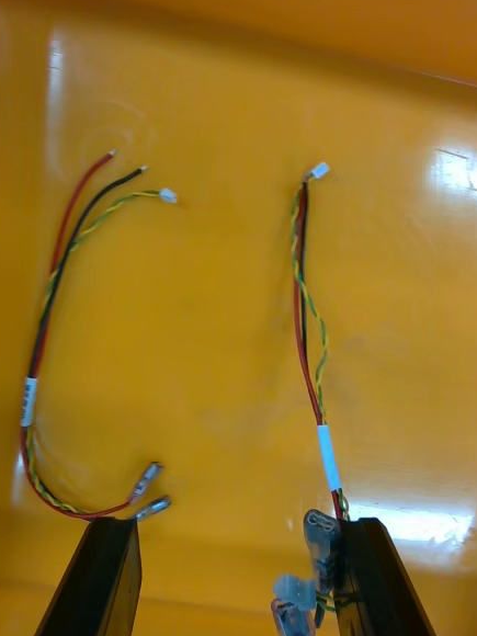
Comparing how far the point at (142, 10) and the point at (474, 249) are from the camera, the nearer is the point at (142, 10).
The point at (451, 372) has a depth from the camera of 0.20 m.
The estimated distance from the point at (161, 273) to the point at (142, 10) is 0.10 m.
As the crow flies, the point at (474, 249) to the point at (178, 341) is 0.13 m.
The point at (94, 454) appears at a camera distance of 0.20 m.
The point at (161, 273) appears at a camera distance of 0.18 m.
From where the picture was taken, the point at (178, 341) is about 0.19 m away.
